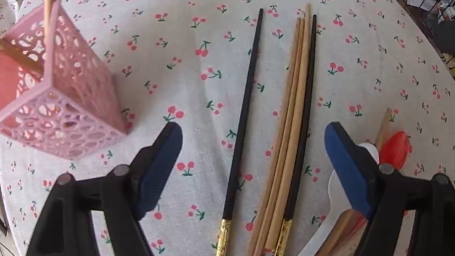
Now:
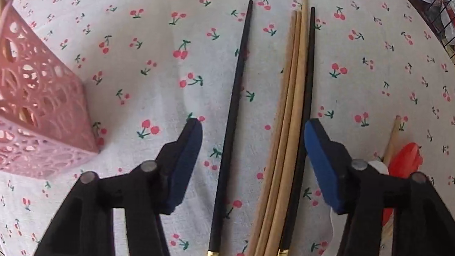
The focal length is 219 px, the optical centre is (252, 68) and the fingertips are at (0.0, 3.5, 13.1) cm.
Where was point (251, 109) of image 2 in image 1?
[262, 98]
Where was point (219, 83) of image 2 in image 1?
[234, 77]
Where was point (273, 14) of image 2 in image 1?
[280, 20]
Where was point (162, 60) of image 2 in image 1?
[185, 57]
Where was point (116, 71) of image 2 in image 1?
[144, 66]
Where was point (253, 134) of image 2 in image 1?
[262, 118]
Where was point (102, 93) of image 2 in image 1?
[130, 84]
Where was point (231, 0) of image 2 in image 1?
[244, 8]
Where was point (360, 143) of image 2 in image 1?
[354, 130]
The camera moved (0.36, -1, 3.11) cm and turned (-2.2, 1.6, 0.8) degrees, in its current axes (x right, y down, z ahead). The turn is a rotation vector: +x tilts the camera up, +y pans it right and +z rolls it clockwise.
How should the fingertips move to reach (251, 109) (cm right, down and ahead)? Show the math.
In image 1: (262, 98)
Lens distortion: small
Without the rotation = (262, 98) rotated by (2.2, -1.6, -0.8) degrees = (256, 89)
Disparity in y = 89 - 109 = -20 px
Pixels from centre = 89 - 68 = 21 px
Depth = (focal length · move down - pixels from centre · move ahead) / disparity = (219 · (-1) - 21 · 3.11) / (-20) = (-219 - 65.31) / (-20) = -284.31 / (-20) = 14.2 cm
Right of the camera = (x - centre x) · depth / focal length = (251 - 252) · 14.2 / 219 = -0.1 cm
Down from the camera = (y - centre y) · depth / focal length = (109 - 68) · 14.2 / 219 = 2.7 cm
From the fingertips = (right, down, depth) - fingertips = (-0.1, 2.7, 14.2) - (0.0, 3.5, 13.1) = (-0.1, -0.8, 1.1) cm
If I closed now, would that point be between the fingertips? maybe
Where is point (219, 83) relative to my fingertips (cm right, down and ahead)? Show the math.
In image 1: (234, 77)
Lens distortion: small
Without the rotation = (234, 77) rotated by (2.2, -1.6, -0.8) degrees = (228, 69)
Disparity in y = 69 - 83 = -14 px
Pixels from centre = 69 - 68 = 1 px
Depth = (focal length · move down - pixels from centre · move ahead) / disparity = (219 · (-1) - 1 · 3.11) / (-14) = (-219 - 3.11) / (-14) = -222.11 / (-14) = 15.9 cm
Right of the camera = (x - centre x) · depth / focal length = (219 - 252) · 15.9 / 219 = -2.4 cm
Down from the camera = (y - centre y) · depth / focal length = (83 - 68) · 15.9 / 219 = 1.1 cm
From the fingertips = (right, down, depth) - fingertips = (-2.4, 1.1, 15.9) - (0.0, 3.5, 13.1) = (-2.4, -2.4, 2.8) cm
If I closed now, would that point be between the fingertips? no
